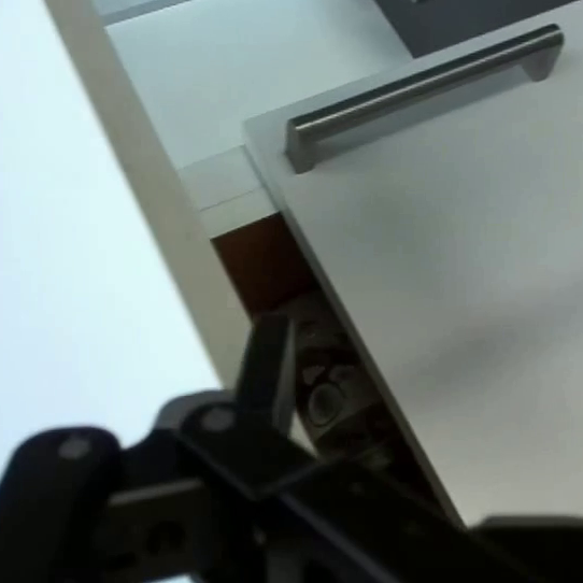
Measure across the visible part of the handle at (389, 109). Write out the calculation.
True span ≈ 17.7 cm
Edge pixels: (285, 150), (563, 41)
Apparent span = sqrt((563 - 285)^2 + (150 - 41)^2) = 299 px
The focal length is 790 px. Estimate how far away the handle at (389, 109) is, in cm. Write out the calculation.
Depth = focal length * true span / apparent span = 790 * 17.7 / 299 = 46.8 cm
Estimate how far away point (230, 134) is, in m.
0.841
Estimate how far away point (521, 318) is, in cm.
40.5
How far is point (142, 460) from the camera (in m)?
0.113
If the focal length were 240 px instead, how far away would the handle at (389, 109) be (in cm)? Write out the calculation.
Depth = focal length * true span / apparent span = 240 * 17.7 / 299 = 14.2 cm
